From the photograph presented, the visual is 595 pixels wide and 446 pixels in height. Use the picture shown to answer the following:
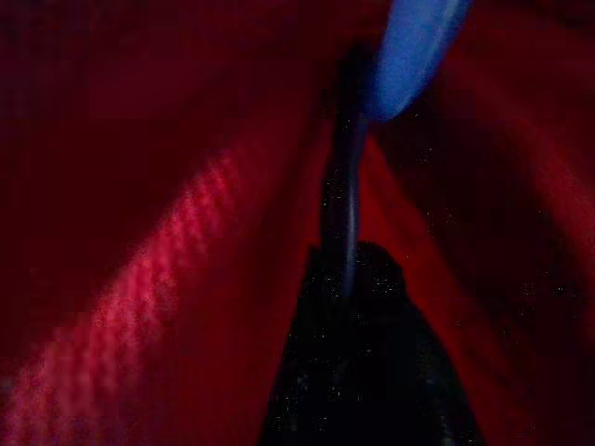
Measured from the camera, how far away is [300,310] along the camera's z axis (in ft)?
0.227

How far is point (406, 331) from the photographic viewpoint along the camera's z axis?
0.065 meters

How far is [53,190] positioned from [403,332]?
0.062 meters

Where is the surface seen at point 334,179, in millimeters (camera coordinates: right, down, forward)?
(7, -8, 73)

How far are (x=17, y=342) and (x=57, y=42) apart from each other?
0.144ft

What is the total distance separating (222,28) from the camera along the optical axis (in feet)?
0.213

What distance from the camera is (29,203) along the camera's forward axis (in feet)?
0.190

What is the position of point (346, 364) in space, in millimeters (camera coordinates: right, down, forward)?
(8, 24, 62)

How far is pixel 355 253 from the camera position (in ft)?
0.242

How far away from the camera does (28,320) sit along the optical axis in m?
0.055

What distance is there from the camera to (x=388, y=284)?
0.240ft

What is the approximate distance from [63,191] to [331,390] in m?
0.054

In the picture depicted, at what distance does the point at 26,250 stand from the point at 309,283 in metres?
0.047

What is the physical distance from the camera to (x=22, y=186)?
5.7 cm

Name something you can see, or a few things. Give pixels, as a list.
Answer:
- blue hanger [409, 51]
